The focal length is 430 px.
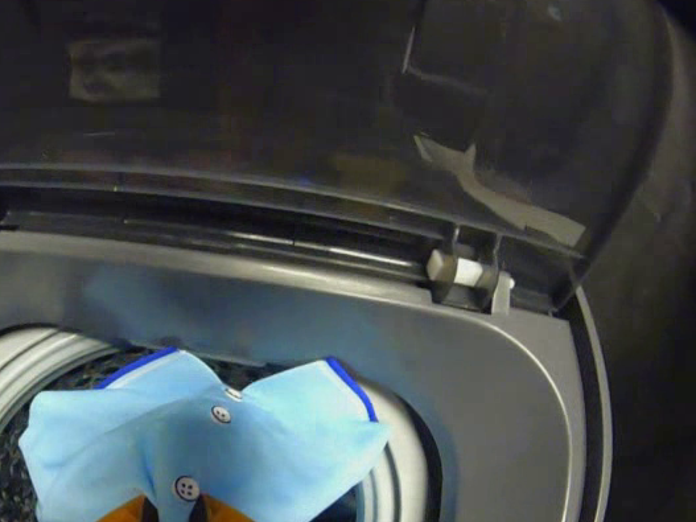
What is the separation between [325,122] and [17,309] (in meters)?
0.181

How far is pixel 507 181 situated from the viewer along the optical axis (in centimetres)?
16.9

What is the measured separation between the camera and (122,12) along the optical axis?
0.348 ft

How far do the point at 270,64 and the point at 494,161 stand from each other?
0.092m

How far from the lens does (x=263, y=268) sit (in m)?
0.170

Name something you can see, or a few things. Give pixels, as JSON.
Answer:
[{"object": "light blue shirt", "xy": [169, 448]}]

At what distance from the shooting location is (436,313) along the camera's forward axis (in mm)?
178

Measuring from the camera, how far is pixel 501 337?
0.178 metres

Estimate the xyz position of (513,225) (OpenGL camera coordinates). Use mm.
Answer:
(76, 20, -184)

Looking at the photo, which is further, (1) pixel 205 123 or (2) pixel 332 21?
(1) pixel 205 123

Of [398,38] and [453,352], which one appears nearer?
[398,38]

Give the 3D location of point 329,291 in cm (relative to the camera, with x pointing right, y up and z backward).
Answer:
(-0.7, -1.4, -17.1)

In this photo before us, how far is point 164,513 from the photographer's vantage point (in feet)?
0.349

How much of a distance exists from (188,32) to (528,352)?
185 millimetres

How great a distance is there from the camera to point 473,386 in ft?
0.637

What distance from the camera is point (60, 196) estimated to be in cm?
15.8

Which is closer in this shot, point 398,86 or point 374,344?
point 398,86

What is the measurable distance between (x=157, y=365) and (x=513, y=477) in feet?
0.568
